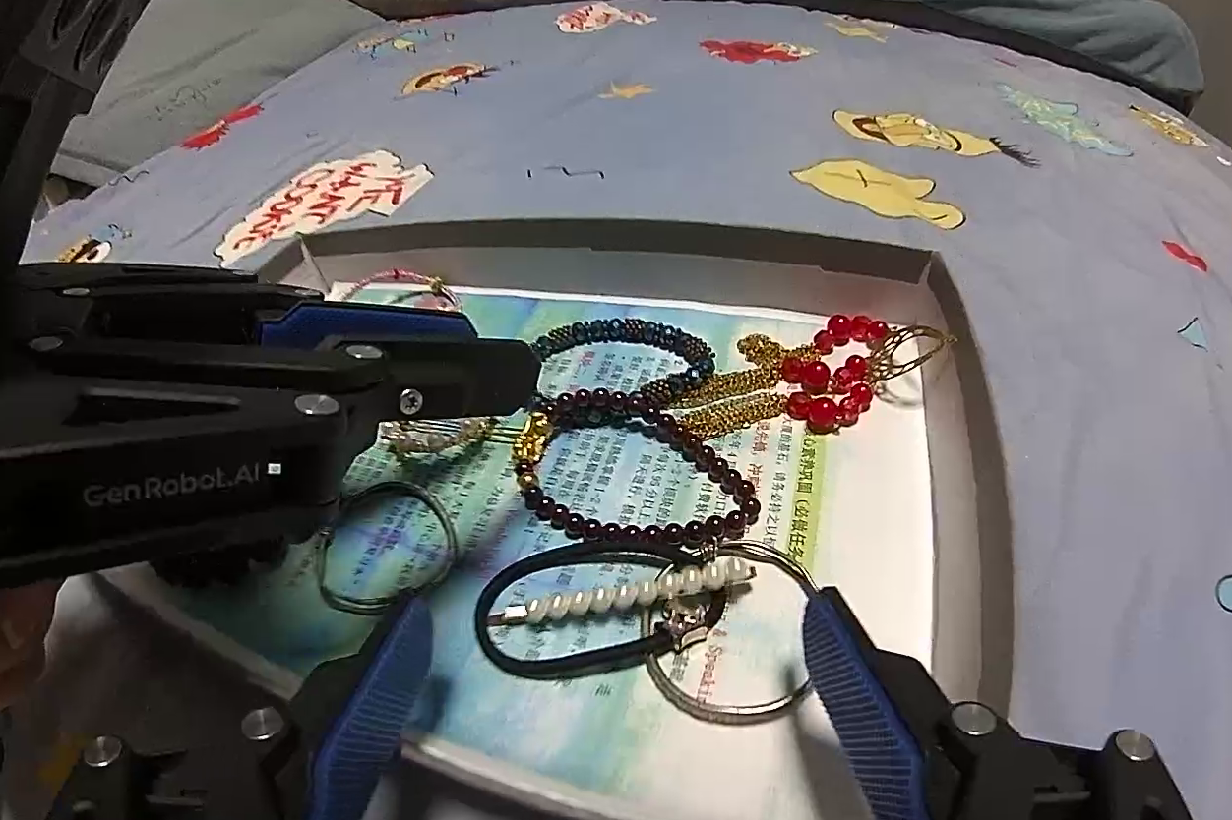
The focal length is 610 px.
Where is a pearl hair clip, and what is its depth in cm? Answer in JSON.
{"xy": [719, 573], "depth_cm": 14.9}
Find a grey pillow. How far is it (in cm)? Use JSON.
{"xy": [216, 40], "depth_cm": 66.8}
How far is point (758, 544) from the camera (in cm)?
15.5
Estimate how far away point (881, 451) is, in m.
0.17
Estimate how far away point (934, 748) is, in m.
0.07
